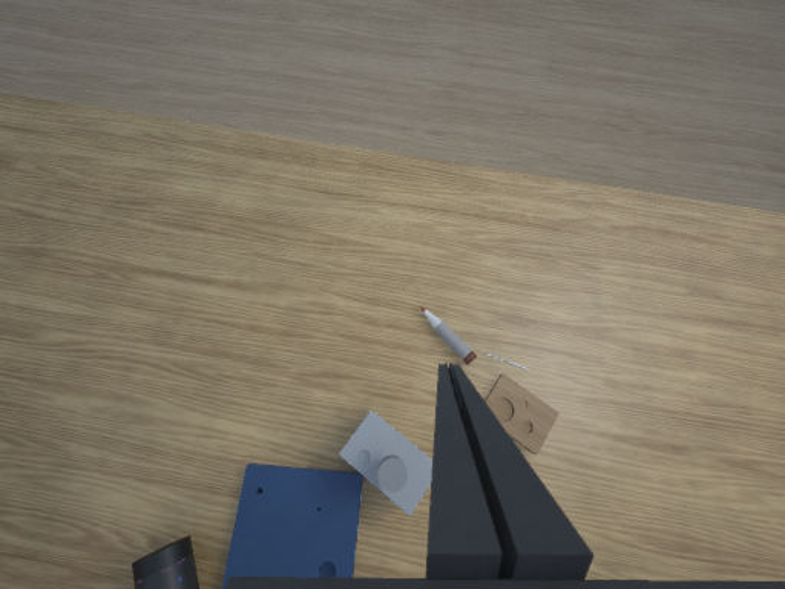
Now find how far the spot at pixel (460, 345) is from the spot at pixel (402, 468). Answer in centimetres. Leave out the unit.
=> 16.8
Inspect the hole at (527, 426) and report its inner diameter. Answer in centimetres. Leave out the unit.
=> 1.4
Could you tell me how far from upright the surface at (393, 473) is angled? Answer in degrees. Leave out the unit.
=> 90
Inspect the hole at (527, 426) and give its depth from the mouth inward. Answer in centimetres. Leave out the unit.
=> 0.6
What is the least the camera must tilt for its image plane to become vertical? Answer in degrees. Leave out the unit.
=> 70
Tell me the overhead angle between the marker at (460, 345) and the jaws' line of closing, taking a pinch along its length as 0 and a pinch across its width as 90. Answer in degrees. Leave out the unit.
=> 48
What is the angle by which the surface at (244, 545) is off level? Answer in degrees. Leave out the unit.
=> 0
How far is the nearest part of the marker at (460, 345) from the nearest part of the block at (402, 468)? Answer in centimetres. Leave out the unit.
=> 11.3
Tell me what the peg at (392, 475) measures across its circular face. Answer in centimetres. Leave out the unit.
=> 2.6
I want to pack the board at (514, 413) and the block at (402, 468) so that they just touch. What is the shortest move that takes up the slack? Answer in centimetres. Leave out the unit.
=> 7.6
